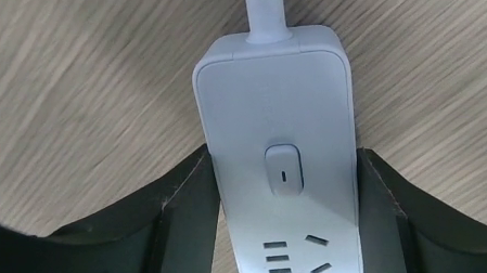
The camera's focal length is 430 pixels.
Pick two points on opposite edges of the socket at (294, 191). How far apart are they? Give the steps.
True size ≈ 4.2 cm
Edges: (222, 199), (356, 186)
Apparent size = √((356 - 222)² + (199 - 186)²) = 135 px
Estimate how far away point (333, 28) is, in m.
0.14
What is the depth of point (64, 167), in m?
0.18
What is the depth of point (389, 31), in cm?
13.5
